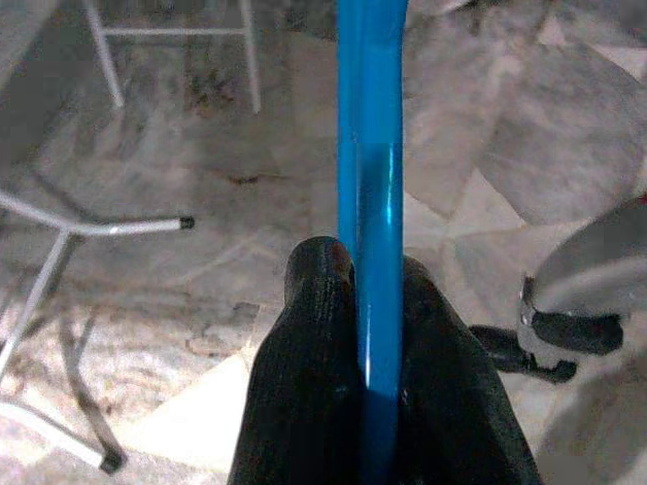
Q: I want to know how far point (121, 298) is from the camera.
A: Its depth is about 0.871 m.
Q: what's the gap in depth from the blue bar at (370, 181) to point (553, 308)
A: About 0.354 m further away.
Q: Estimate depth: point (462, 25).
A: Estimated at 1.087 m.
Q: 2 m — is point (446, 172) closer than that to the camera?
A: yes
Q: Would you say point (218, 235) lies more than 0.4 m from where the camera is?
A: yes
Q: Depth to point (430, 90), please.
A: Maybe 1.010 m.
